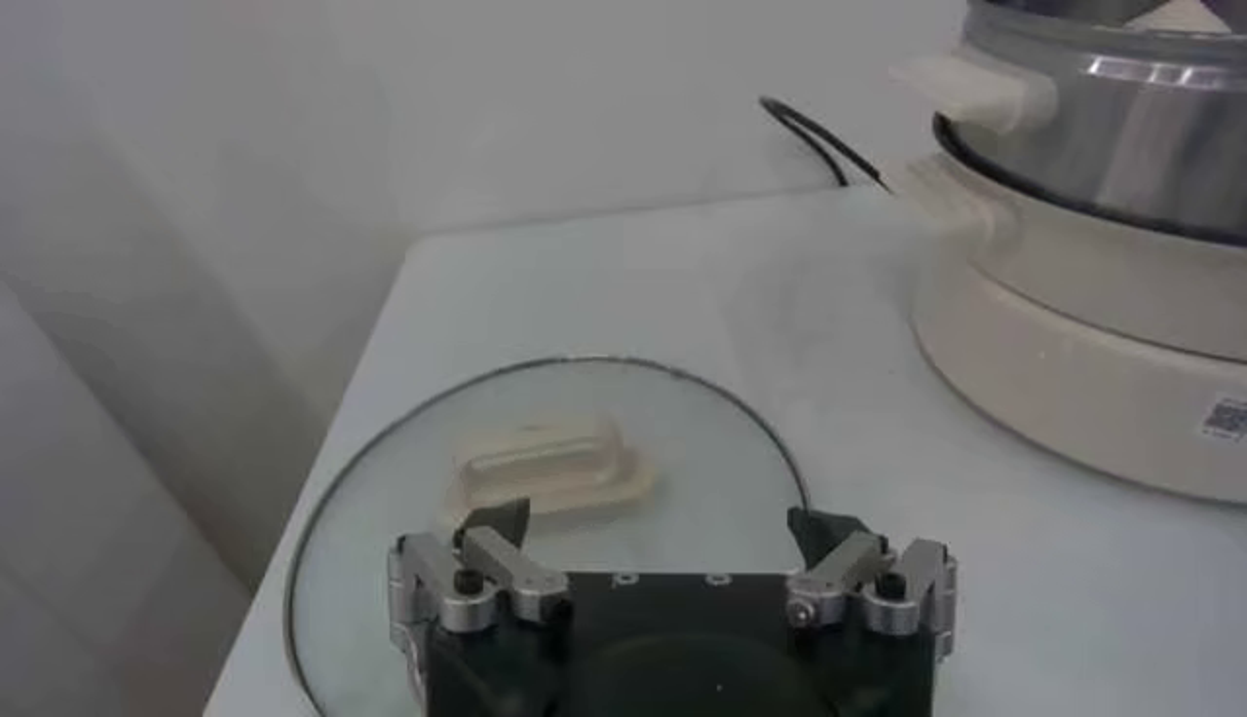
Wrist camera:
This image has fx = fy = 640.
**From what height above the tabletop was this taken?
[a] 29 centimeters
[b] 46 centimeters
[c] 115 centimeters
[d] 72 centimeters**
[a] 29 centimeters

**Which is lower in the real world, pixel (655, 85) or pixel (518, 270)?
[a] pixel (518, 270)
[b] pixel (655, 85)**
[a] pixel (518, 270)

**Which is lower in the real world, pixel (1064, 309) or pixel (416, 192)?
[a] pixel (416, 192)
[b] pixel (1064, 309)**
[a] pixel (416, 192)

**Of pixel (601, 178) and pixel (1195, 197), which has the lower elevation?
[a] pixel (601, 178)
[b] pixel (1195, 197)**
[a] pixel (601, 178)

